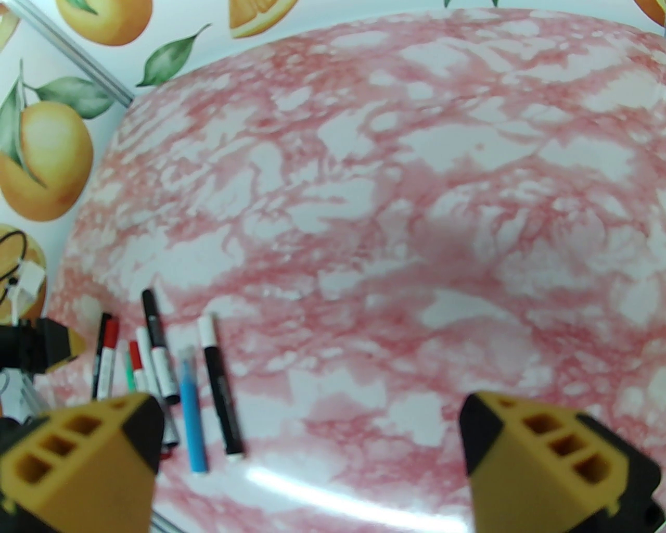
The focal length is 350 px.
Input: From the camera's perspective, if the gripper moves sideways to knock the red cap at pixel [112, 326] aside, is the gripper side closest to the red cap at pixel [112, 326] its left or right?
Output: left
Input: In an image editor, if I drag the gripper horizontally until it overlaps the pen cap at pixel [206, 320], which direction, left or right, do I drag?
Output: left
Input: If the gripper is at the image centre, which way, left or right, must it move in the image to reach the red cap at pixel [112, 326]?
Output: left
